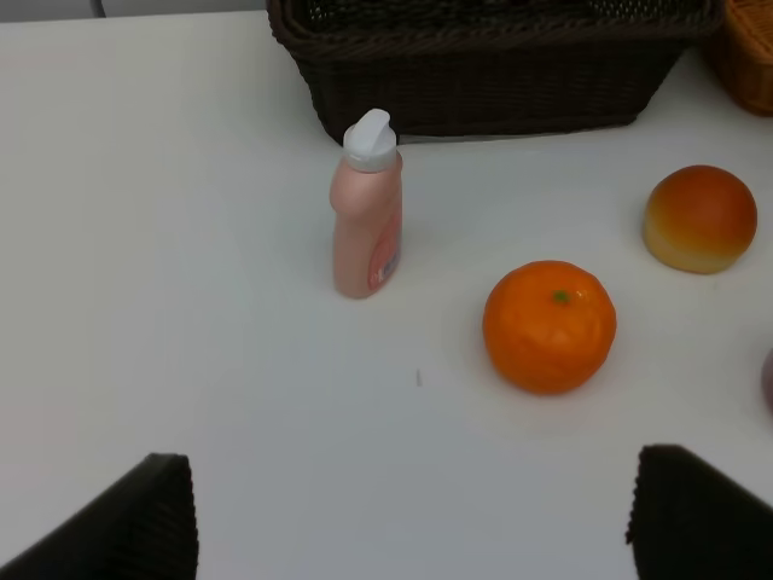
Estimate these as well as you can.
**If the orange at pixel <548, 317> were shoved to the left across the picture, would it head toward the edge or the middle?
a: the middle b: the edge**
a

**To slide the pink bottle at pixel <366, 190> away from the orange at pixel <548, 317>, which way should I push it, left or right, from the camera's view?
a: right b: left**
b

